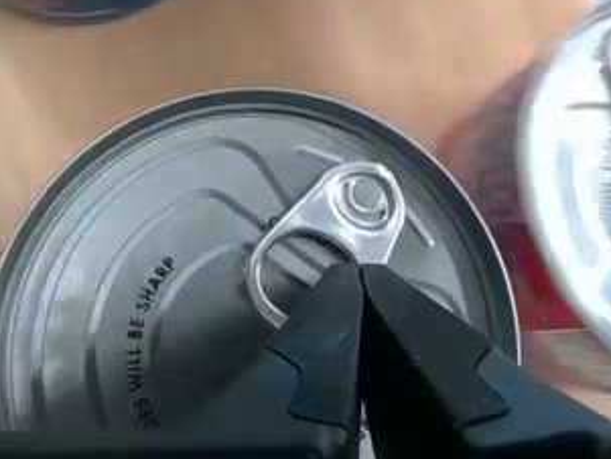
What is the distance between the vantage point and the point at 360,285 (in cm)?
9.7

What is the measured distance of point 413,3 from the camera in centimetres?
18.0

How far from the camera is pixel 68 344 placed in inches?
4.74

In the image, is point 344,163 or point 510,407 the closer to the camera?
point 510,407

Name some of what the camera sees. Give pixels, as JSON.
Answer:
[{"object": "pull-tab ring", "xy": [331, 222]}]

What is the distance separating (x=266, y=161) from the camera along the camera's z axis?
126 mm

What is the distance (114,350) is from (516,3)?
0.145 m

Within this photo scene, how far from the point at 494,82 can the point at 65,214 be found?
0.120 metres

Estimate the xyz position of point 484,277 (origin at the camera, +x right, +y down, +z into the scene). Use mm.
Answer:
(35, 9, 129)

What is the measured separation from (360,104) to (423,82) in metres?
0.019

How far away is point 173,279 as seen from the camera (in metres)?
0.123

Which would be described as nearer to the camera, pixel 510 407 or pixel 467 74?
pixel 510 407

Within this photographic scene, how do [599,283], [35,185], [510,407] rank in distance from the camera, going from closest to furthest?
[510,407]
[599,283]
[35,185]

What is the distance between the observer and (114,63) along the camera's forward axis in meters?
0.162

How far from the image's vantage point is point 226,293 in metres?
0.124

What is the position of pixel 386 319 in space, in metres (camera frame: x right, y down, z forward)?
(0.010, 0.011, 0.083)

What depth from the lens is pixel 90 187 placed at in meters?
0.124
